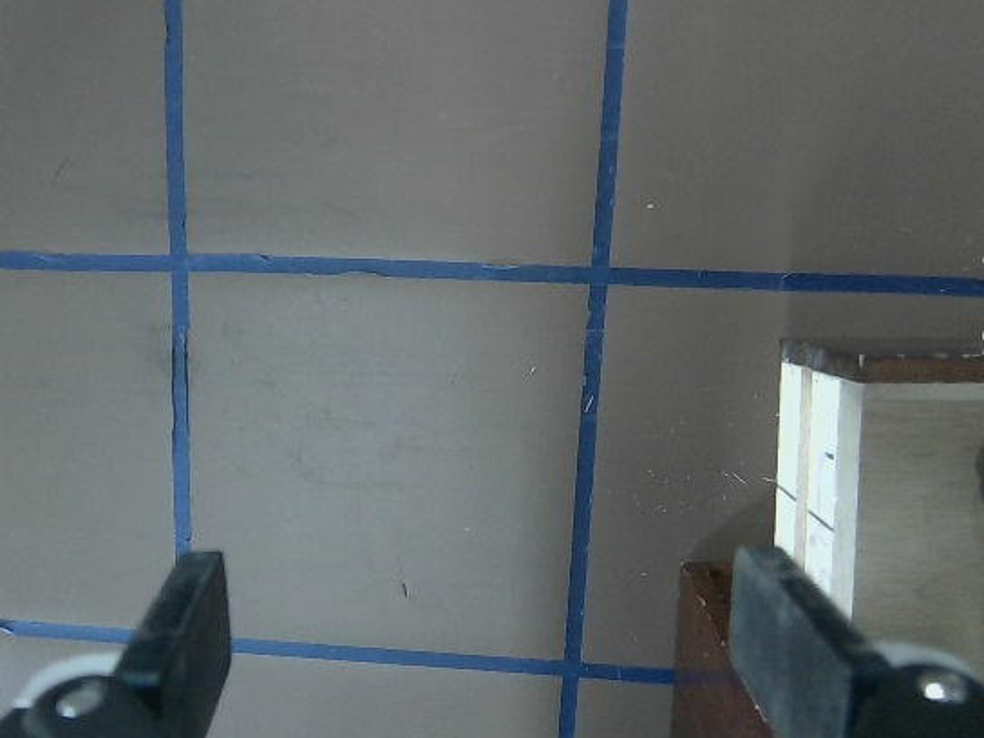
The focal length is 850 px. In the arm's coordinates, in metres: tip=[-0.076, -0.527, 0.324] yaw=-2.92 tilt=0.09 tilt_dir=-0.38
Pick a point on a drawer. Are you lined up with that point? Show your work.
Drawer: pixel (894, 463)
Spot straight below the gripper: (493, 330)
Offset right in the image ~ 0.165 m
Offset up in the image ~ -0.040 m
Image right, in the arm's axes = (cos(yaw), sin(yaw)) = (cos(-2.92), sin(-2.92)) = (-0.976, -0.220)
Image up, in the arm's axes = (-sin(yaw), cos(yaw)) = (0.220, -0.976)
Move = offset right * image right + offset up * image up = 0.165 * (-0.976, -0.220) + (-0.040) * (0.220, -0.976) = (-0.170, 0.003) m
Target = tip + move = (-0.076, -0.527) + (-0.170, 0.003) = (-0.246, -0.524) m
Distance to move = sqrt((-0.170)**2 + 0.003**2) = 0.170 m
Lined up (within 0.02 m)? 0.170 >= 0.02, so no
